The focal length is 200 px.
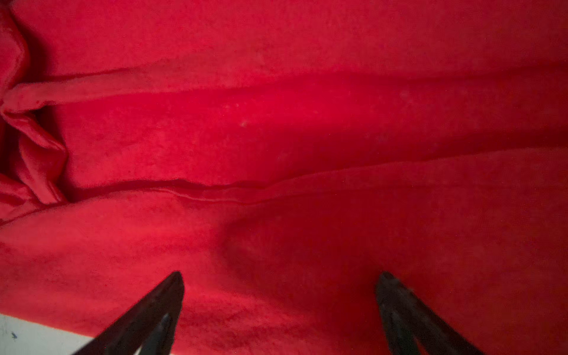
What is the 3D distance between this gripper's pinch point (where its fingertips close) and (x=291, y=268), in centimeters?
1.5

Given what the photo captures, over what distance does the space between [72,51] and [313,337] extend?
0.747ft

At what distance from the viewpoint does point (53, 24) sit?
0.446ft

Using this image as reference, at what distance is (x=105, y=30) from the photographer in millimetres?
129

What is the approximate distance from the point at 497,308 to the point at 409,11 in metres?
0.132

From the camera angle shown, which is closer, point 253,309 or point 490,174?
point 490,174

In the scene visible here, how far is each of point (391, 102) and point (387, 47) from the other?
0.024 meters

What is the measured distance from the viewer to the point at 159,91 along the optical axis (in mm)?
111

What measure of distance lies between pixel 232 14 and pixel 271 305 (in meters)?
0.150

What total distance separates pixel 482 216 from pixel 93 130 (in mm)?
231

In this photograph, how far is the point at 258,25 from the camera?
0.106 m

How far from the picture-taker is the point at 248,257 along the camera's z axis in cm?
11.2

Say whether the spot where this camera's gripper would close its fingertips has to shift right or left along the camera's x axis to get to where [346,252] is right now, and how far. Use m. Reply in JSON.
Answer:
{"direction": "right", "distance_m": 0.035}

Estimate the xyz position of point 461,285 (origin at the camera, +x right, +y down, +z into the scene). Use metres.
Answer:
(0.083, 0.047, 0.091)

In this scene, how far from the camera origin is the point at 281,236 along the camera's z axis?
10.9 cm

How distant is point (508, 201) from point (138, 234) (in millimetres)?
194

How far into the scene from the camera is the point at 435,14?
0.091 m

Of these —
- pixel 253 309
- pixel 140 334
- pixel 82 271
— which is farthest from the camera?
pixel 82 271

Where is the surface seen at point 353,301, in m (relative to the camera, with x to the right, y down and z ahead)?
(0.037, 0.060, 0.101)

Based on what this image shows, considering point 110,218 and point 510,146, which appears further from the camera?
point 110,218

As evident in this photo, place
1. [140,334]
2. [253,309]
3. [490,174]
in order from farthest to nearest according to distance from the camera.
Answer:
[253,309] > [490,174] > [140,334]

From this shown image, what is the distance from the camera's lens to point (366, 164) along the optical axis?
100 millimetres

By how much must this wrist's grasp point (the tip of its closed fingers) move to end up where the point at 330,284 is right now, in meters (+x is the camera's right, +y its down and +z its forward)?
(0.027, 0.002, 0.009)

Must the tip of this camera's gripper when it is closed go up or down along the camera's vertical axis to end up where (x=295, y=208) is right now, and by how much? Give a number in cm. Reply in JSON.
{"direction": "up", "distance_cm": 3.4}

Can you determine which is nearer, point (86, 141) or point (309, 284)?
point (309, 284)

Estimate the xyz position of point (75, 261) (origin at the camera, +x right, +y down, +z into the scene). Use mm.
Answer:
(-140, 55, 136)

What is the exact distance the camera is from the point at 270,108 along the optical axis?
0.108 meters
